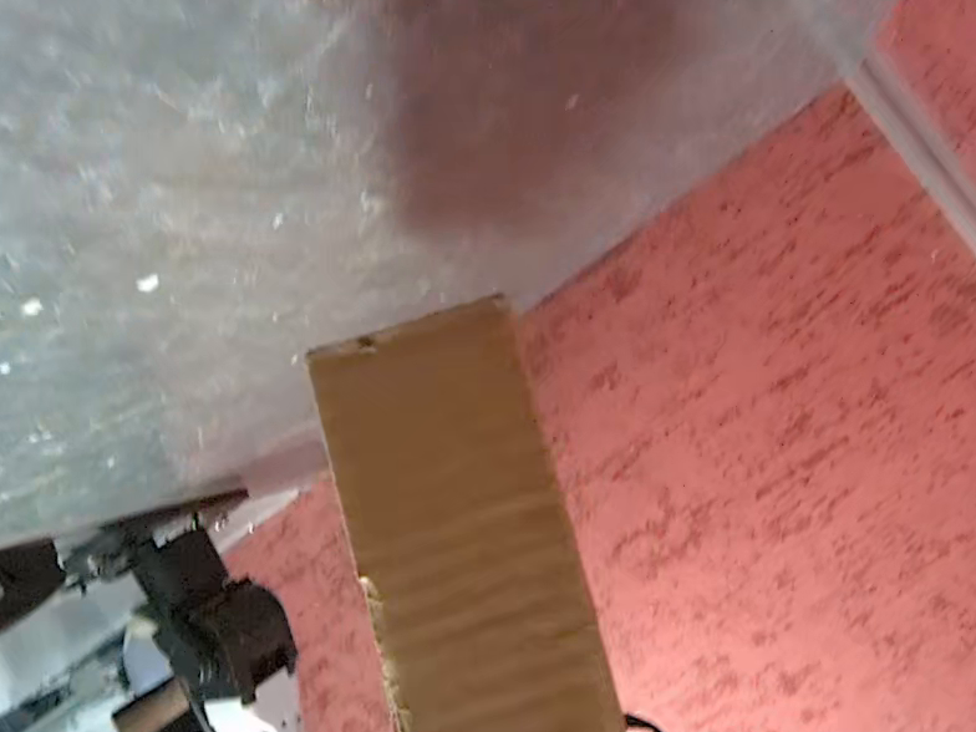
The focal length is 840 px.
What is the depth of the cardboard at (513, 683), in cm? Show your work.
True size ≈ 4.9 cm
Endpoints: (396, 714), (605, 660)
Size in the image = √((605 − 396)² + (714 − 660)²) = 216 px
Distance = focal length × true size ÷ size in the image = 840 × 4.9 ÷ 216 = 19.1 cm
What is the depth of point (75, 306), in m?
0.334
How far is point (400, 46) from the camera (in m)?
0.315
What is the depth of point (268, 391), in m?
0.590
